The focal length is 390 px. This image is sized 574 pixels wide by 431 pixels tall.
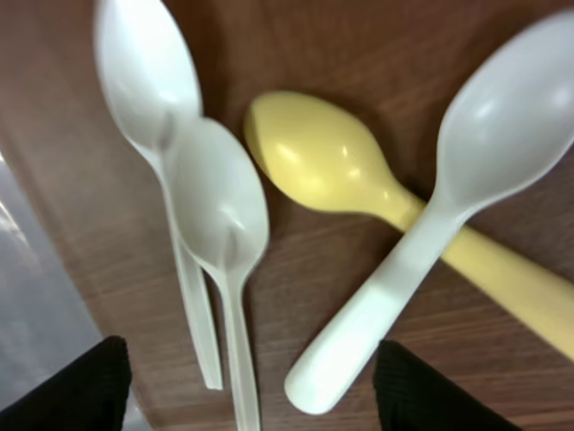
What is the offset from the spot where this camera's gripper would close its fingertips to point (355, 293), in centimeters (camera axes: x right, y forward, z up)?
(3.4, 5.0, 0.6)

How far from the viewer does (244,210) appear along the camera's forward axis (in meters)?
0.141

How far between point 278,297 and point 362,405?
0.058 metres

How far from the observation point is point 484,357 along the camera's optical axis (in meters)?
0.148

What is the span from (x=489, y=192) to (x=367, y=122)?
4.3cm

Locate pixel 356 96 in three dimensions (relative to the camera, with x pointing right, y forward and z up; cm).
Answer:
(2.3, 13.2, 4.0)

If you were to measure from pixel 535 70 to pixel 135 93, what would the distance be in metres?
0.124

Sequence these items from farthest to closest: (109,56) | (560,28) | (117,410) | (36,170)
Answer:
(36,170) → (109,56) → (560,28) → (117,410)

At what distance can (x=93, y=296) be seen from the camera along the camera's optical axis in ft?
0.584

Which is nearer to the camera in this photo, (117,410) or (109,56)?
(117,410)

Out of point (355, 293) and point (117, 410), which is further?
point (355, 293)

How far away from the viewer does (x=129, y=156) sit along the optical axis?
6.06 inches

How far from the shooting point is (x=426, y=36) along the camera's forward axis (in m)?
0.123

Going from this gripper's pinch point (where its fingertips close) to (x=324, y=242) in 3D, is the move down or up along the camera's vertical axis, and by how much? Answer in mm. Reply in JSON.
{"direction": "up", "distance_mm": 24}

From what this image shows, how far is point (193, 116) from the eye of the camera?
0.133m

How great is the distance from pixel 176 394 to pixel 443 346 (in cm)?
12.3

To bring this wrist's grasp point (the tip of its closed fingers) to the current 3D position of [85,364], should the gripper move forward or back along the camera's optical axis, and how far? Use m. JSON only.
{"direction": "back", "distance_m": 0.022}

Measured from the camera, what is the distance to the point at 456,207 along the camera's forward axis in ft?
0.410

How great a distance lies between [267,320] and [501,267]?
8.8 cm

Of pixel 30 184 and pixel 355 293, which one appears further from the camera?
pixel 30 184

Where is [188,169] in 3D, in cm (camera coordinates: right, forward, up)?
(-3.6, 13.9, 1.7)

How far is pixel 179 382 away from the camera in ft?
0.596

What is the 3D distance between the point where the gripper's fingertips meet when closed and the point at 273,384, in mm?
87

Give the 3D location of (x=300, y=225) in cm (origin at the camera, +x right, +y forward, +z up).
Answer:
(0.5, 14.8, -0.4)

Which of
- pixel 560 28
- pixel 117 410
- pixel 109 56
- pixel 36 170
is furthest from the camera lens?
pixel 36 170

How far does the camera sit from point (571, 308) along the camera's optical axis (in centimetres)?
13.2

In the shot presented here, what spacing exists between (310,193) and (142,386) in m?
0.133
